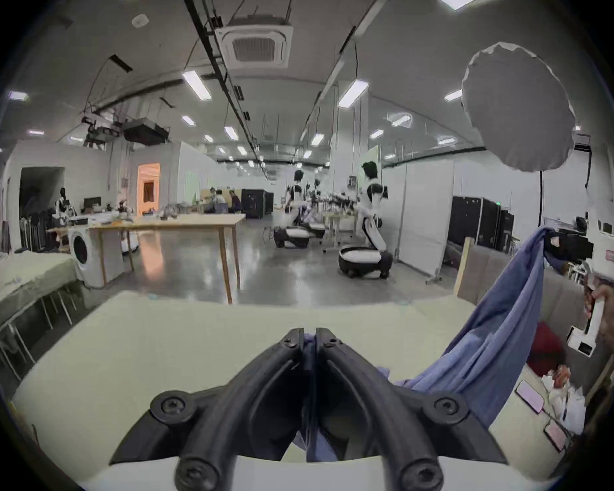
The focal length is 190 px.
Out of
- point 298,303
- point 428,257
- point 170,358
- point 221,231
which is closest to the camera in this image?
point 170,358

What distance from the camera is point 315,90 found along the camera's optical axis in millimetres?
5034

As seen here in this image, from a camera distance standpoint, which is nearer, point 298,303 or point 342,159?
point 298,303

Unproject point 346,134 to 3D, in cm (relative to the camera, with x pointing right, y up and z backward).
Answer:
(122.3, 348.9, -517.4)

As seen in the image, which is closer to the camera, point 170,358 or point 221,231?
point 170,358

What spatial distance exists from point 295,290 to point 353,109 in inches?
233.89

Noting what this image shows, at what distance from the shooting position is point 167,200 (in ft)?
17.287

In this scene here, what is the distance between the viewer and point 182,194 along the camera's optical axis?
559.1 cm

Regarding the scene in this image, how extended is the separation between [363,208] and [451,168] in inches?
57.82

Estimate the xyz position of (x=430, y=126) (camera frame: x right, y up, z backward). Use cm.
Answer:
(517.7, 506.9, -576.8)

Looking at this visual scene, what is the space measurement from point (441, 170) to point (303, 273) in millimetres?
2484

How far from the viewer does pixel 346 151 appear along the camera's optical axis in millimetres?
5300

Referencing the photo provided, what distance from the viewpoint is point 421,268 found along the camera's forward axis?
8.466ft

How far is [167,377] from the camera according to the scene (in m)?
0.339

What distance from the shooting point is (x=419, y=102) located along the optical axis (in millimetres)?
4595

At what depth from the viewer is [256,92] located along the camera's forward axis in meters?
5.244

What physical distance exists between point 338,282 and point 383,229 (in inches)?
76.66

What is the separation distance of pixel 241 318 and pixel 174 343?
0.290 m

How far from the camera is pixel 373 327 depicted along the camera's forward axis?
0.687m

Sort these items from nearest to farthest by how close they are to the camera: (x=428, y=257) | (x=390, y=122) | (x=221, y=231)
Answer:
(x=221, y=231)
(x=428, y=257)
(x=390, y=122)

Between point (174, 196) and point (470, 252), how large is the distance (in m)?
7.280

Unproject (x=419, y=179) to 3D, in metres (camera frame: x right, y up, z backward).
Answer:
(1.798, 1.065, -2.566)
